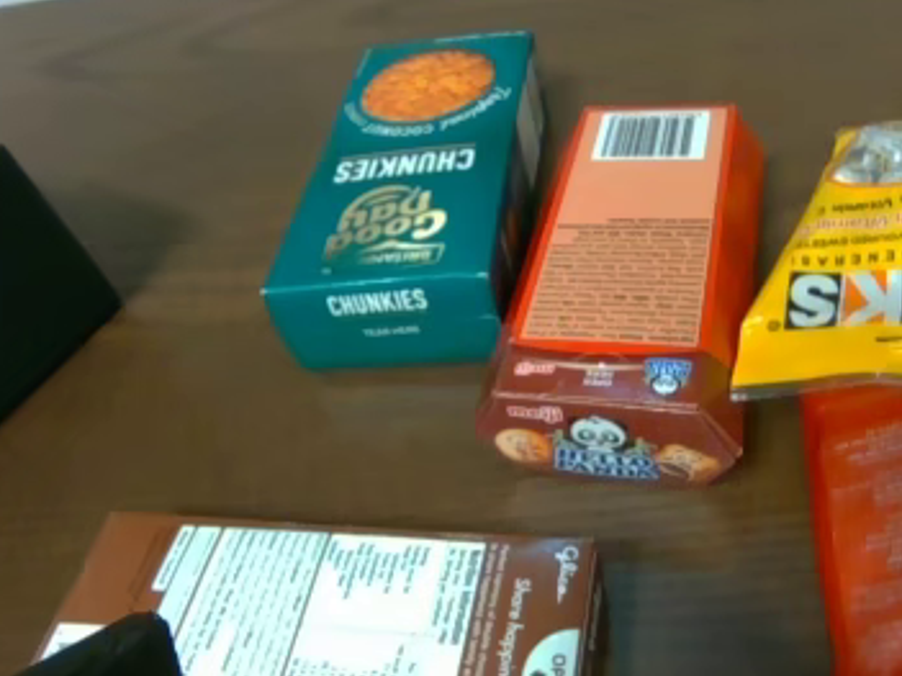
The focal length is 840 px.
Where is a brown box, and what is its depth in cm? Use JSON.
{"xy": [610, 404], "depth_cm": 23.2}
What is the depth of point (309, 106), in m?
0.428
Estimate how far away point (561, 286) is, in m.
0.258
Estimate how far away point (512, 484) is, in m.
0.265
